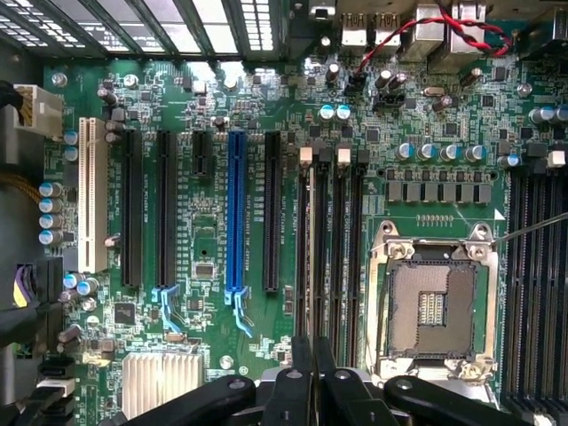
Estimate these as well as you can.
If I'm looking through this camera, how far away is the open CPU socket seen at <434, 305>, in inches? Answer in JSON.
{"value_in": 8.1}
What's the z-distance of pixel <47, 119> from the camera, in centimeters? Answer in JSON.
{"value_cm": 19.0}
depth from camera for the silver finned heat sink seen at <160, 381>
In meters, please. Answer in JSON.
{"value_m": 0.202}
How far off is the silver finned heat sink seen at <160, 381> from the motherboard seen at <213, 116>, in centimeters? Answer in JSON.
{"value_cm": 15.8}
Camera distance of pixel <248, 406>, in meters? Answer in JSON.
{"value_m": 0.091}
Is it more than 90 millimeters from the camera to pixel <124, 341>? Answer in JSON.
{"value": true}
